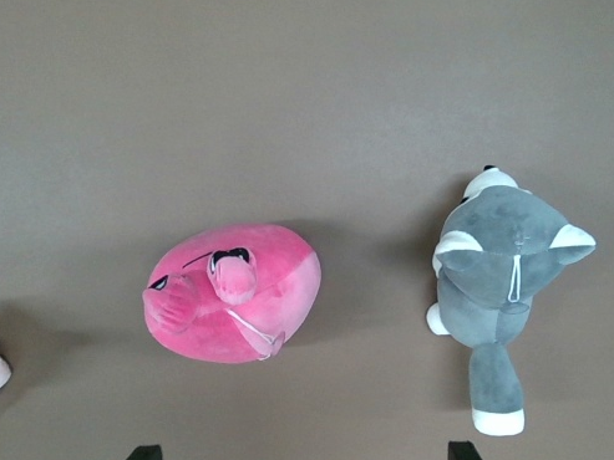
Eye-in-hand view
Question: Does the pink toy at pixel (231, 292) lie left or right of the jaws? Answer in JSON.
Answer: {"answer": "left"}

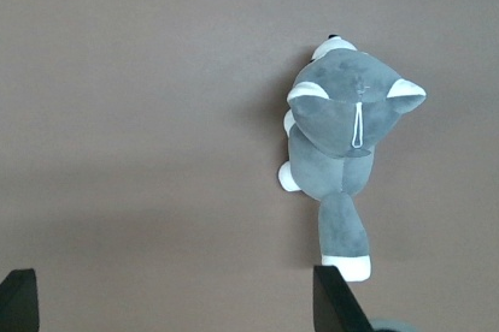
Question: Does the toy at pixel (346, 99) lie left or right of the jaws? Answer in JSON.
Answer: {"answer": "right"}

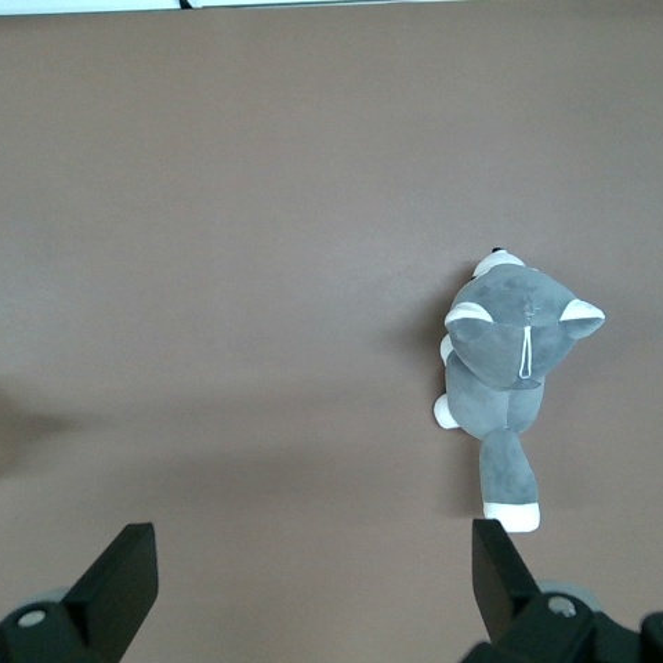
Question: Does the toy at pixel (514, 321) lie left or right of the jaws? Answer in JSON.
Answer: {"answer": "right"}

